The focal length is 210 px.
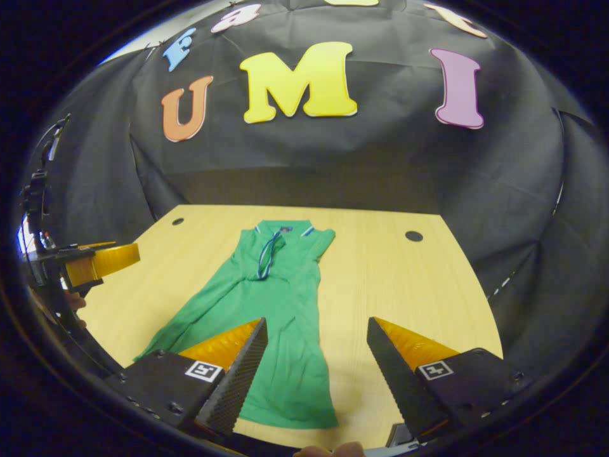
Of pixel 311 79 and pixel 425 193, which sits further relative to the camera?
pixel 425 193

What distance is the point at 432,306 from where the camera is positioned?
0.32 m

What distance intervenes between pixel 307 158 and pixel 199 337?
23.01 inches

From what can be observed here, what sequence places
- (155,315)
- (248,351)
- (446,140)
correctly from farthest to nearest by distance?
1. (446,140)
2. (155,315)
3. (248,351)

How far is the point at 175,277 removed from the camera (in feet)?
1.43

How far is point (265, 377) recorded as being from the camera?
235 millimetres

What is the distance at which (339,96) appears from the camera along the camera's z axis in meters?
0.43

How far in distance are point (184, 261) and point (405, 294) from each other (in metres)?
0.56

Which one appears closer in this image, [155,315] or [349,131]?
[155,315]

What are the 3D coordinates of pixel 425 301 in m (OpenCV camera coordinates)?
(0.242, 0.168, 0.333)

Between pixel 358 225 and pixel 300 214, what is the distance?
0.653 ft

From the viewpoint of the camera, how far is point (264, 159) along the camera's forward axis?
0.61m

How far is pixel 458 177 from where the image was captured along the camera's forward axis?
47.3 cm

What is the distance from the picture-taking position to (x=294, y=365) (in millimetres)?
255

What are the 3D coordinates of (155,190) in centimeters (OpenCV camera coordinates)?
(-76.0, -22.5, 81.4)

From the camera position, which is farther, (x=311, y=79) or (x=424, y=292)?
(x=311, y=79)

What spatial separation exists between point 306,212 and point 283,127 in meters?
0.33

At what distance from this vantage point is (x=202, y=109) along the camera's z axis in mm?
543

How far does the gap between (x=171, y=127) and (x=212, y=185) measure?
36.4 centimetres

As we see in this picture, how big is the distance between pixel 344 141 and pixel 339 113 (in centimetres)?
9.4

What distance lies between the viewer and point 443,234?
1.693 ft

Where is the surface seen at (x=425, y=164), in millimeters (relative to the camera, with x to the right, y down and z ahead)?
(347, -216, 489)

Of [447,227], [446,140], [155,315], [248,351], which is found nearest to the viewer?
[248,351]
